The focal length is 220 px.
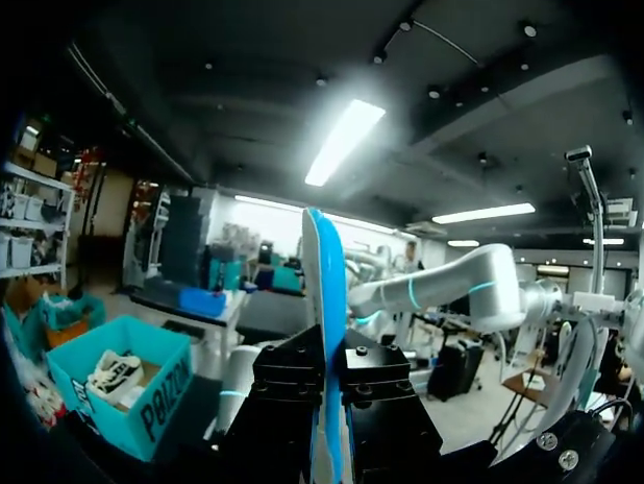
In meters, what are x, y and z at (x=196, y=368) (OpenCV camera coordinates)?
(-0.856, 0.839, 1.124)

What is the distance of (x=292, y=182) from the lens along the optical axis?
497.8cm

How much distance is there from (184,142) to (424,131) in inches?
154.64

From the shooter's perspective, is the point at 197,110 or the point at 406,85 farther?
the point at 197,110

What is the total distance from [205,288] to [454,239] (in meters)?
6.05

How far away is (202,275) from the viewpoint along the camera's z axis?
1709mm

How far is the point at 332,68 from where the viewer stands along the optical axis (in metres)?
1.72

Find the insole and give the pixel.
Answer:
(324, 306)

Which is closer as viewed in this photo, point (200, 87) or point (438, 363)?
point (438, 363)

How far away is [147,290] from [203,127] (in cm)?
319.0

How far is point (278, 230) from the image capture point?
4.98m

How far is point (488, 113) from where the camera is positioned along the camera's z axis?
1270 millimetres

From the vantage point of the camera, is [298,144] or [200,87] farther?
[298,144]

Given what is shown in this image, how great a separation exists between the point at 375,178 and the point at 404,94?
1.85 m

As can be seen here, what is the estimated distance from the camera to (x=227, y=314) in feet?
4.43

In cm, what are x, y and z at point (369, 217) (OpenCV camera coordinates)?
(111.5, -58.1, 509.9)

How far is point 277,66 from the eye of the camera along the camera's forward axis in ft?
5.88

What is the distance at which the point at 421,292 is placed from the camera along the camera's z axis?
46.8 centimetres
